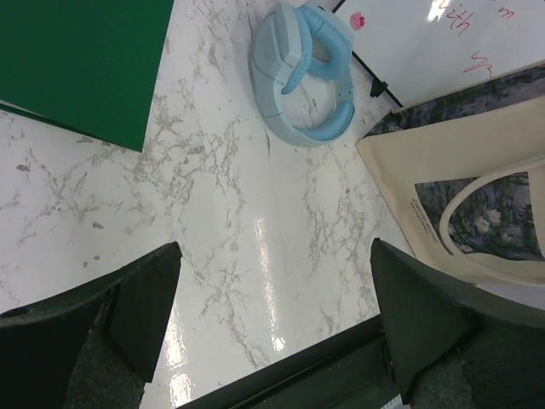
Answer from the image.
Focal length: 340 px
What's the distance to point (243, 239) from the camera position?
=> About 45.3 cm
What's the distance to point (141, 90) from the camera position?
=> About 38.6 cm
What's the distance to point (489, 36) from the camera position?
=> About 61.9 cm
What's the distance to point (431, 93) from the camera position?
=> About 67.2 cm
